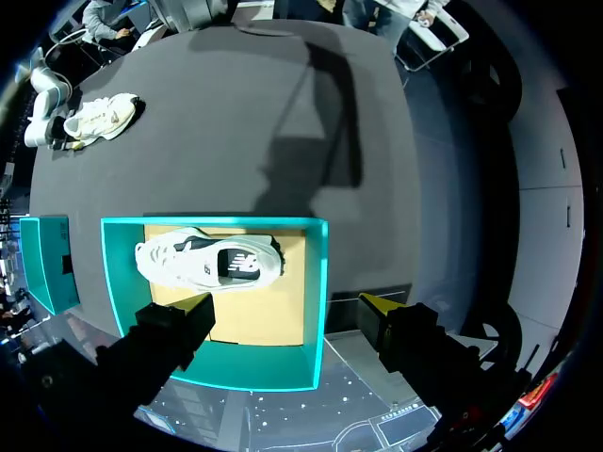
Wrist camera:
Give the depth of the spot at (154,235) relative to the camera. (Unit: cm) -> 35.6 centimeters
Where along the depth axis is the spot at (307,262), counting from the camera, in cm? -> 35.8 centimeters
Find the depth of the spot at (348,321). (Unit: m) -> 0.406 meters
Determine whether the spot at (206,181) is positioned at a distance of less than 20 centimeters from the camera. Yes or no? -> No
